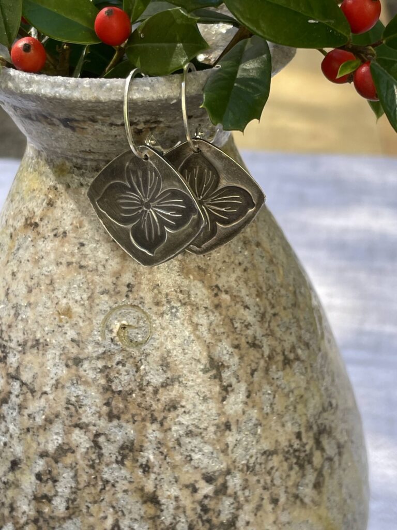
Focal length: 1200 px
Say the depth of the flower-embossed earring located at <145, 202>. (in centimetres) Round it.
28 cm
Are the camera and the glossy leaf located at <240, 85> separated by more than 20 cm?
yes
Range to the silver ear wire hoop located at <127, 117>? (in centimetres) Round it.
27 cm
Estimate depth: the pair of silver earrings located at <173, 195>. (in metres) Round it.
0.28 m
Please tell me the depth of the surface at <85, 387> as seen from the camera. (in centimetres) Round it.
29 cm
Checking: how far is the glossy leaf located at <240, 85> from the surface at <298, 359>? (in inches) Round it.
3 in
